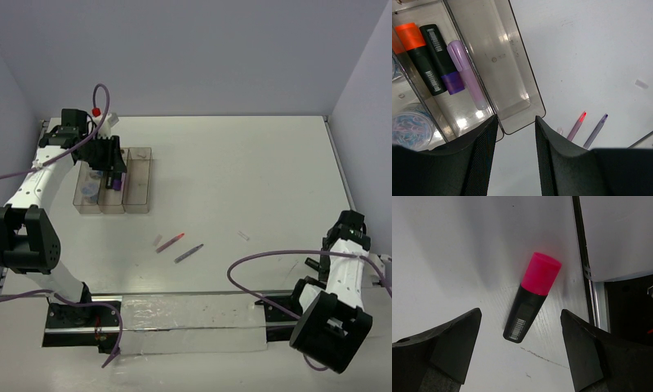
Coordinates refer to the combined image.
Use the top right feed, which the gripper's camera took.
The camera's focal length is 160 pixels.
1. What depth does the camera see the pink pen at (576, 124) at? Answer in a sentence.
The pink pen at (576, 124) appears at a camera distance of 376 mm.
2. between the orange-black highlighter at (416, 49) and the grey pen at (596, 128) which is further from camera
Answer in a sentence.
Of the orange-black highlighter at (416, 49) and the grey pen at (596, 128), the one with the larger depth is the grey pen.
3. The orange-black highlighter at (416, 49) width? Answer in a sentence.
The width of the orange-black highlighter at (416, 49) is 25 mm.
